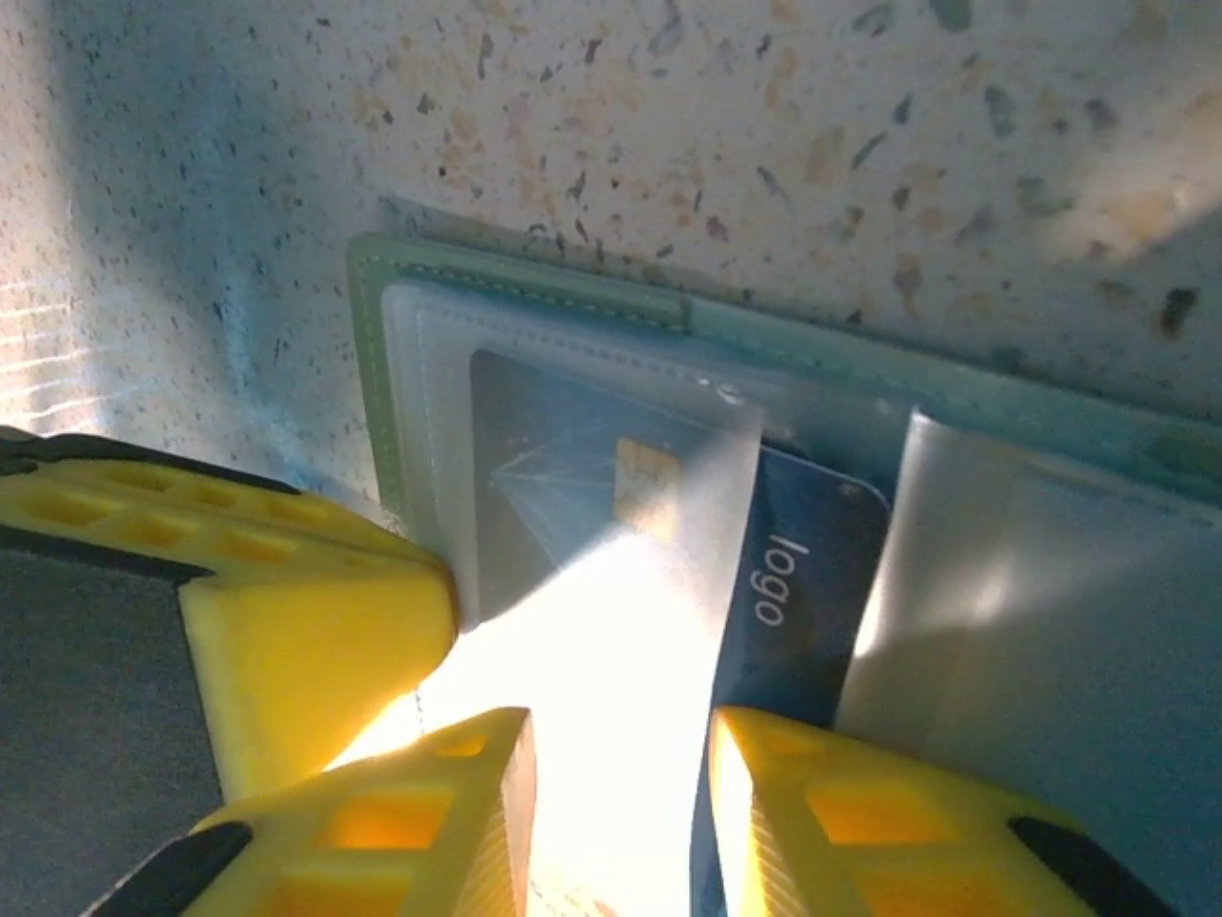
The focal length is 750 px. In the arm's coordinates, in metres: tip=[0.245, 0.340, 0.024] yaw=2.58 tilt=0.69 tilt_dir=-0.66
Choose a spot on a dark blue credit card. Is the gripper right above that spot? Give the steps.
Dark blue credit card: pixel (812, 554)
Where the gripper would land: (667, 706)
Offset right in the picture ≈ 0.019 m
Offset up in the picture ≈ 0.031 m
Picture right, in the arm's axes = (cos(yaw), sin(yaw)) = (cos(2.58), sin(2.58)) = (-0.846, 0.533)
Picture up, in the arm's axes = (-sin(yaw), cos(yaw)) = (-0.533, -0.846)
Move = offset right · picture right + offset up · picture up = 0.019 · (-0.846, 0.533) + 0.031 · (-0.533, -0.846) = (-0.033, -0.016) m
Goal = tip + move = (0.245, 0.340) + (-0.033, -0.016) = (0.212, 0.324) m
Length of the move = √((-0.033)² + (-0.016)²) = 0.037 m
Lined up (within 0.02 m)? 0.037 ≥ 0.02, so no
